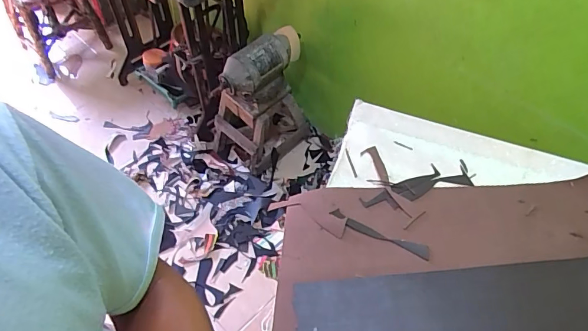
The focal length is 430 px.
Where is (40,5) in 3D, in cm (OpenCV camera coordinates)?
(-109.6, -69.5, 188.3)

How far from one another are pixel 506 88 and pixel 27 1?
6.293 ft

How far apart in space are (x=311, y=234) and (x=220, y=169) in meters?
1.063

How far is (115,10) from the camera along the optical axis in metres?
1.949

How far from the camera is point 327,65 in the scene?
1607 millimetres

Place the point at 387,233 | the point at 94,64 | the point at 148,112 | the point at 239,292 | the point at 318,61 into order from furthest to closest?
1. the point at 94,64
2. the point at 148,112
3. the point at 318,61
4. the point at 239,292
5. the point at 387,233

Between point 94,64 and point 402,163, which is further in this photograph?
point 94,64

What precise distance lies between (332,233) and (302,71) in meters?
1.115

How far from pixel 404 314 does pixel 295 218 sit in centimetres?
22.7

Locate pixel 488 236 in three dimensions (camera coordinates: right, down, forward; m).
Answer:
(0.313, 0.114, 0.678)

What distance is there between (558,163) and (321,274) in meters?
0.490

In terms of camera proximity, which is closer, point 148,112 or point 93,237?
point 93,237

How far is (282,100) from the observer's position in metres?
1.510

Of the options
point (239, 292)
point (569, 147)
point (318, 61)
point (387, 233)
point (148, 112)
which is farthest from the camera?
point (148, 112)

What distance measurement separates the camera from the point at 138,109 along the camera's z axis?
2.035m

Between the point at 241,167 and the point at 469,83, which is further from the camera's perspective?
the point at 241,167

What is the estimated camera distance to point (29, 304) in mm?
225

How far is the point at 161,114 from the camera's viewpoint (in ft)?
6.322

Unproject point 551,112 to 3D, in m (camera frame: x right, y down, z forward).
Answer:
(0.628, -0.128, 1.026)

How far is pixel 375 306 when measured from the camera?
24.15 inches

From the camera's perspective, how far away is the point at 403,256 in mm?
664

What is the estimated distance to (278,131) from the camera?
5.921ft

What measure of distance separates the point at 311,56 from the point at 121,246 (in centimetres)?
138.2
